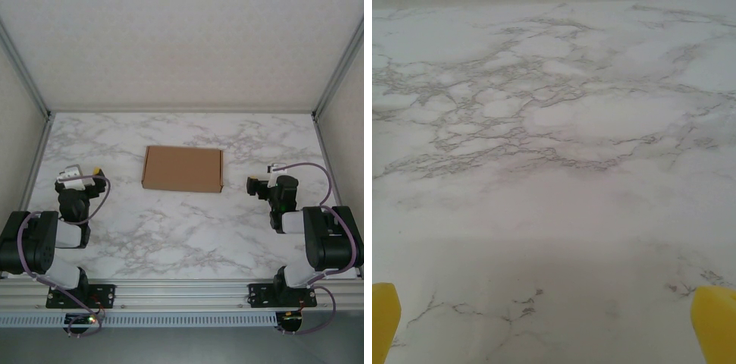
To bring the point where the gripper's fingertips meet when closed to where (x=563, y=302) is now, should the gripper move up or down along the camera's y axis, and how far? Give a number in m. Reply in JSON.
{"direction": "down", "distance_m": 0.022}

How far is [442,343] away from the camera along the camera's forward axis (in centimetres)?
13.5

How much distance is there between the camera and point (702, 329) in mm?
90

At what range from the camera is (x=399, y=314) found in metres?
0.09

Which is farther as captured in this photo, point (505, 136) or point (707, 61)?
point (707, 61)

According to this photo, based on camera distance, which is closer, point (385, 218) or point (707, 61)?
point (385, 218)

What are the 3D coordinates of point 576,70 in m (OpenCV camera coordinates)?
(0.020, -0.100, 0.270)

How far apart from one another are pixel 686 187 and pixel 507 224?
0.369 feet

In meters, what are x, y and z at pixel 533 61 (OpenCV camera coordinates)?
(-0.020, -0.113, 0.280)

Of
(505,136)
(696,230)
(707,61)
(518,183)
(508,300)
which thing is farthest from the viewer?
(707,61)

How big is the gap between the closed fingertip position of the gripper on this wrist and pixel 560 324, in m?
0.06

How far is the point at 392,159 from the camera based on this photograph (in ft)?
0.68

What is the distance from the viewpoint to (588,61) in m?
0.28

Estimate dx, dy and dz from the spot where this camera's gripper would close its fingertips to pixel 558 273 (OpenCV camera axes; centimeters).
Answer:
(0.5, 1.1, 6.2)

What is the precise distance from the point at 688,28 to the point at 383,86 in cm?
30.6

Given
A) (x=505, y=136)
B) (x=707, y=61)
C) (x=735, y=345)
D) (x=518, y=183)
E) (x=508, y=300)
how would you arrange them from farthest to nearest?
(x=707, y=61)
(x=505, y=136)
(x=518, y=183)
(x=508, y=300)
(x=735, y=345)

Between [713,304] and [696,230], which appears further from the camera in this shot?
[696,230]

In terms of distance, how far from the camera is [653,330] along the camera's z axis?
0.453 feet

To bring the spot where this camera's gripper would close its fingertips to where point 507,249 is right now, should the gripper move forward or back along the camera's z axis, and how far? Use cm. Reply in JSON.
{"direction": "forward", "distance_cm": 7.1}

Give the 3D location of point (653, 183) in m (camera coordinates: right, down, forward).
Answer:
(0.062, 0.001, 0.190)

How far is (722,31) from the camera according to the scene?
308mm

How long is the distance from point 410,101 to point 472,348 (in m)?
0.20

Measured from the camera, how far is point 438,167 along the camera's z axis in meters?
0.20

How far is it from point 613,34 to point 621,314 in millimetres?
274

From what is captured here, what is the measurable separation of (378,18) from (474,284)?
35.8 cm

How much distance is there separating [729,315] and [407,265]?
0.489 feet

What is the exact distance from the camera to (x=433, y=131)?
0.22m
